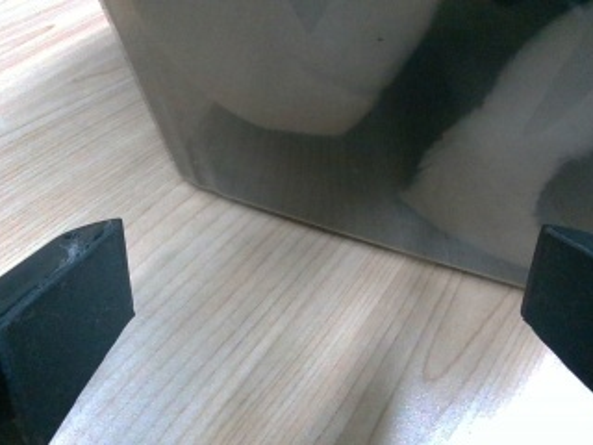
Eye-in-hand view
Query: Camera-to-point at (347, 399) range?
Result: About 0.133 m from the camera.
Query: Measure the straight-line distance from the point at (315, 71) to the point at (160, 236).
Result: I get 0.103 m.
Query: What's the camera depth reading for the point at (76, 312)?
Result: Approximately 0.071 m.
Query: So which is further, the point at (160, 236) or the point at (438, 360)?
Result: I'd go with the point at (160, 236).
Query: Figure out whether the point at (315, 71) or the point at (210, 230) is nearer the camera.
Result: It looks like the point at (315, 71) is nearer.
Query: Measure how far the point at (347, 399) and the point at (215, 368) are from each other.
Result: Estimated: 0.045 m.
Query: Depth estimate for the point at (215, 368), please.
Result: About 0.136 m.
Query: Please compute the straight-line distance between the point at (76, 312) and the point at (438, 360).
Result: They're about 0.118 m apart.
